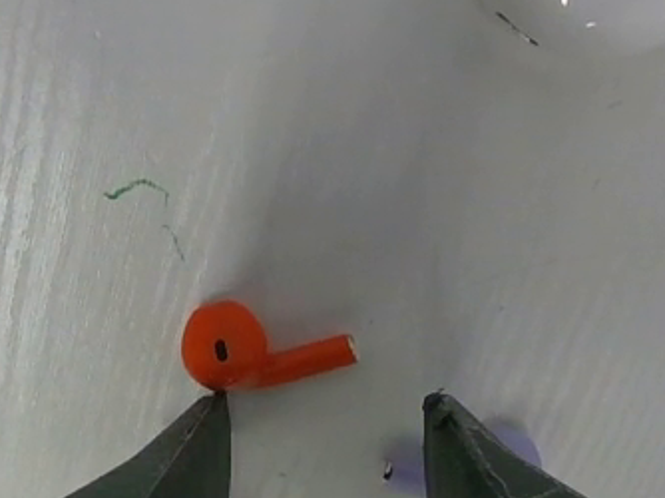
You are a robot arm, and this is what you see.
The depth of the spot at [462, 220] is 14.7 centimetres.
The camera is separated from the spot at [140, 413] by 14.8 centimetres.
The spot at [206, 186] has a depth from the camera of 14.1 centimetres.
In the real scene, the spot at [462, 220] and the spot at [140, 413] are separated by 7.2 centimetres, point to point.
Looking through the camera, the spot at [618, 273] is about 15.2 centimetres away.
